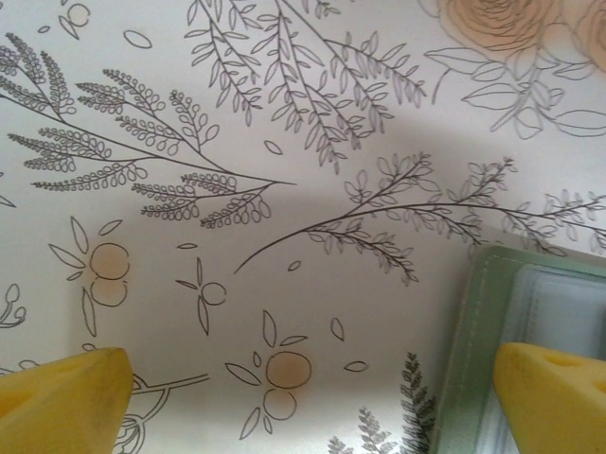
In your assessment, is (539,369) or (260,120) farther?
(260,120)

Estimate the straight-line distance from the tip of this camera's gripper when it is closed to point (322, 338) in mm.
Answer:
12

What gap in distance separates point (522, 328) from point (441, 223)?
0.122 feet

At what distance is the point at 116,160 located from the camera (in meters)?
0.100

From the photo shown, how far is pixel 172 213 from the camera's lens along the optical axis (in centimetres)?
10.2

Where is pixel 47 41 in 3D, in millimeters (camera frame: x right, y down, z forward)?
(-70, -50, 99)

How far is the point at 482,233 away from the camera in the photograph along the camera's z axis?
11.0cm

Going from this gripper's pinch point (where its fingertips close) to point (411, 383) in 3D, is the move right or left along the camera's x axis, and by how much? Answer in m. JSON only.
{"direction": "right", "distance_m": 0.029}

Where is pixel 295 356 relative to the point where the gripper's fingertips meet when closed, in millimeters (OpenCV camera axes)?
(-5, 2, 11)

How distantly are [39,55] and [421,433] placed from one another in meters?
0.152

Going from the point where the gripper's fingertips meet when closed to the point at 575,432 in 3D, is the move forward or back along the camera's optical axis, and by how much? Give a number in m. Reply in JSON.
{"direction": "back", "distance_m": 0.027}

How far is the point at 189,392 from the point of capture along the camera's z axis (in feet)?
0.336

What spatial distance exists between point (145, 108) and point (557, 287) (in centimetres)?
12.7

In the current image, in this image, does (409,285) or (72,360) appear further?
(409,285)

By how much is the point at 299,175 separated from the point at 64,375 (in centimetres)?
7.2

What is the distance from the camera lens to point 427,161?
10.8 centimetres

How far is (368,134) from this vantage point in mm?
107

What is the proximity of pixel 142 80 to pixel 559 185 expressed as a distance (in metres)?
0.126

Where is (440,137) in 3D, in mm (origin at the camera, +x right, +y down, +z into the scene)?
(40, -27, 109)

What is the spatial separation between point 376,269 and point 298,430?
0.051 metres

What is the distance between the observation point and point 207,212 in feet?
0.337

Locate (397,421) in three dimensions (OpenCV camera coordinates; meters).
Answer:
(0.027, 0.057, 0.108)

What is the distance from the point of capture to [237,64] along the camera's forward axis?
0.103 metres

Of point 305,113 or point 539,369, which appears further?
point 305,113

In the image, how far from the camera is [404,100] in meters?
0.108
